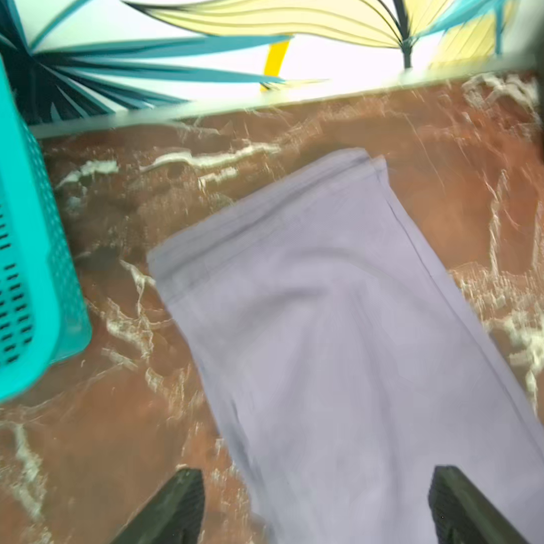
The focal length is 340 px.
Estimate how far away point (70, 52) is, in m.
0.29
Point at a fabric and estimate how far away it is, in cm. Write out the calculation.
Pixel: (362, 386)
Opposite edges: (248, 488), (501, 358)
Apparent size = sqrt((501 - 248)^2 + (488 - 358)^2) = 284 px
Real size: about 23.8 cm
Distance from the camera = focal length * real size / apparent size = 340 * 23.8 / 284 = 28.5 cm
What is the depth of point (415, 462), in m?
0.28
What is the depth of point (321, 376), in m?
0.29
